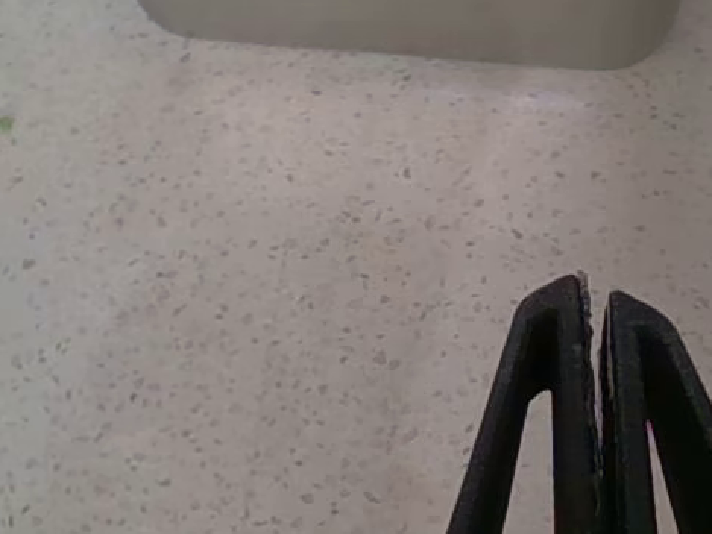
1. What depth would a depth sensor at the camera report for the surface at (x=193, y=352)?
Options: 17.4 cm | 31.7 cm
31.7 cm
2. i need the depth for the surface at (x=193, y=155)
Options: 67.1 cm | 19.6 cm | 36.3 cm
36.3 cm
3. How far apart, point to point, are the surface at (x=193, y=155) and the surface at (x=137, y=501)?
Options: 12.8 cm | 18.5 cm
12.8 cm
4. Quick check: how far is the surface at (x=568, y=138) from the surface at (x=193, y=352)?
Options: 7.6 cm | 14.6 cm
14.6 cm
